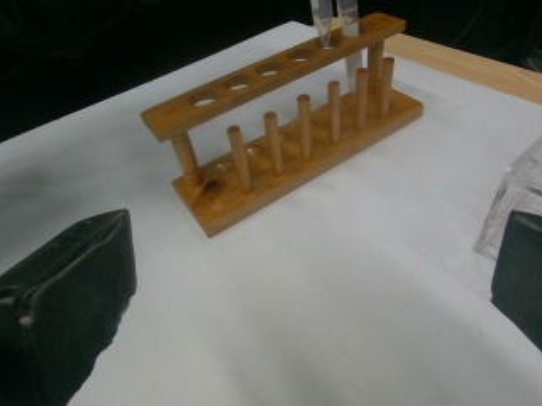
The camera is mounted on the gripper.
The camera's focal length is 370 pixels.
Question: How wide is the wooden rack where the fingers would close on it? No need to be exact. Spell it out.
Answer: Ten centimetres

